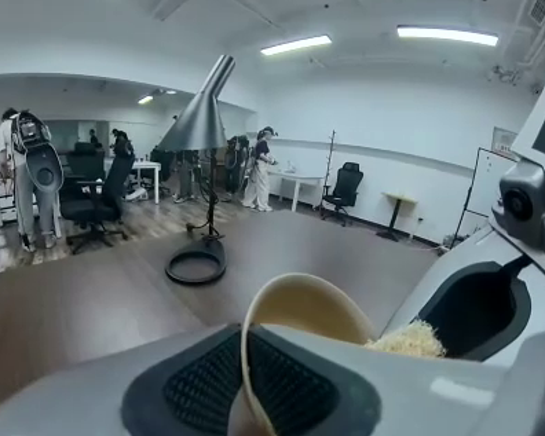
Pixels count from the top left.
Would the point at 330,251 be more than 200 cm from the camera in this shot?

No.

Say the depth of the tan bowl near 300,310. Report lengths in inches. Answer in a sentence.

Measured from the camera, the tan bowl near 300,310 is 6.0 in away.

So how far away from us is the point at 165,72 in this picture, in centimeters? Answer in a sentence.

The z-distance from the camera to the point at 165,72 is 279.9 cm.

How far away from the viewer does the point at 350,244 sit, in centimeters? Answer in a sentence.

The point at 350,244 is at a depth of 76.8 cm.

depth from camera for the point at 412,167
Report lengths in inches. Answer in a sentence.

Along the camera's viewing axis, the point at 412,167 is 128.0 in out.

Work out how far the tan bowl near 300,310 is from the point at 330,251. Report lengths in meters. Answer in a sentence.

The Euclidean distance from the tan bowl near 300,310 to the point at 330,251 measures 0.556 m.

